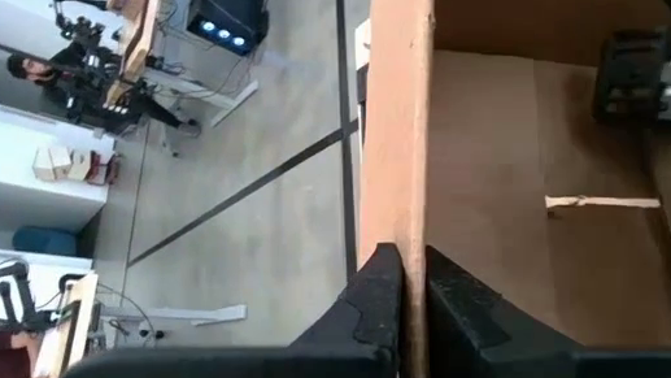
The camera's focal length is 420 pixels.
Operator: Verify: the spot at pixel [395, 282] has smaller depth from the camera than the spot at pixel [399, 238].
Robot: Yes.
Operator: is the spot at pixel [417, 208] nearer to camera compared to the spot at pixel [183, 363]
Robot: No.
Operator: Out of the spot at pixel [100, 37] and the spot at pixel [626, 360], which is closer in?
Robot: The spot at pixel [626, 360].
Operator: Looking at this photo, what's the depth of the spot at pixel [448, 337]?
Robot: Approx. 7.0 centimetres.
